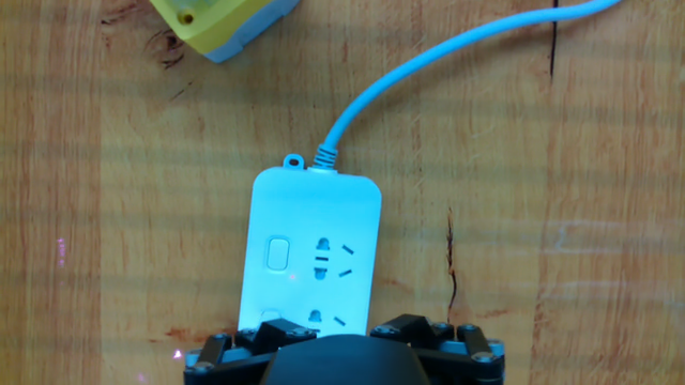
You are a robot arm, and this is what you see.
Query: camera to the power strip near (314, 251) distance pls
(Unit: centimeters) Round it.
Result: It's 28 centimeters away.
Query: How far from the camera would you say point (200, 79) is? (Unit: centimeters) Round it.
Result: I'd estimate 29 centimeters.
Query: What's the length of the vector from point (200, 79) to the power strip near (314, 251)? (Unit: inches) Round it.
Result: Around 5 inches, point to point.
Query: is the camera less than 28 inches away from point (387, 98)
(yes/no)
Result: yes
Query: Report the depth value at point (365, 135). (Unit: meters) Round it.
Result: Estimated at 0.30 meters.
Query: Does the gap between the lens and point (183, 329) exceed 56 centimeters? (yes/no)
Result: no
